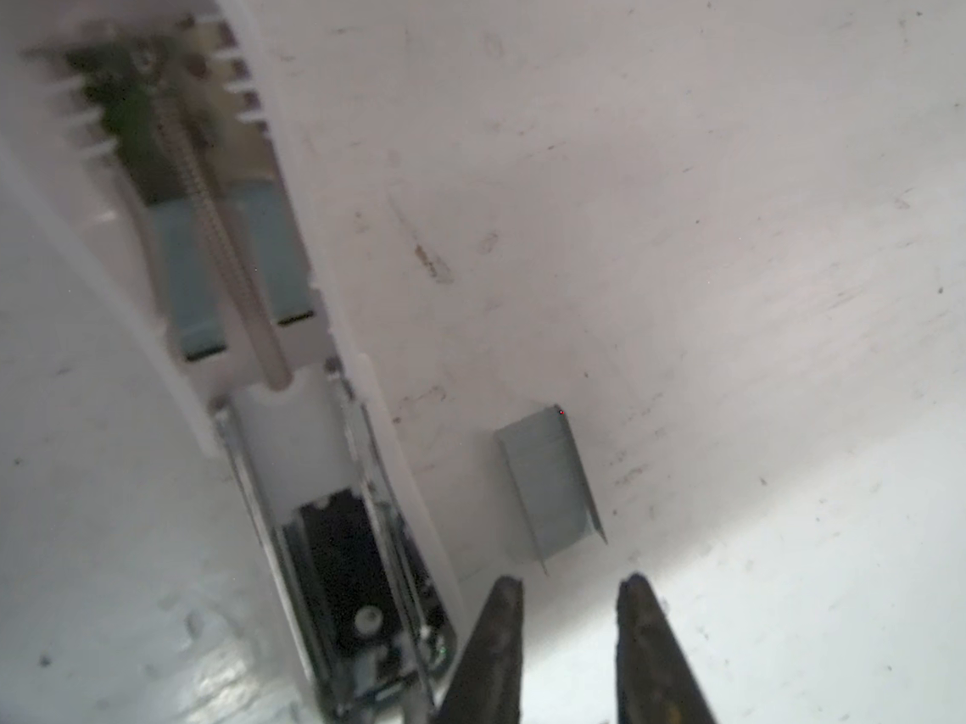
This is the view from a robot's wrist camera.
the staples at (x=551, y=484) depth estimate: 11.0 cm
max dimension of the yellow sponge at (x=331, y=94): not in the image
